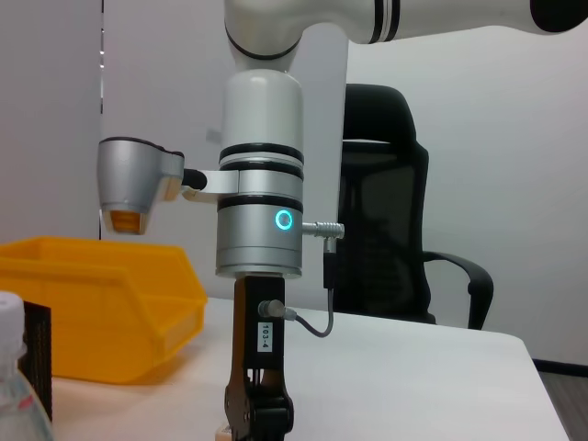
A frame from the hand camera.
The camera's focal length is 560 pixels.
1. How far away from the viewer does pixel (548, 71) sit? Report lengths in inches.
It's 98.3 in away.
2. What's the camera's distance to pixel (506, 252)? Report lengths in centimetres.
That's 260.7 cm.
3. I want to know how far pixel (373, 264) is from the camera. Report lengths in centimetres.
Somewhere near 189.0 cm.
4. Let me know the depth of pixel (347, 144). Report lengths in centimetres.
Roughly 192.8 cm.
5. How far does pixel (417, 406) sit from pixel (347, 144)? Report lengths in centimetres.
They're about 145.9 cm apart.
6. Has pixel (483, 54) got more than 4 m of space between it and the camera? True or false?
False
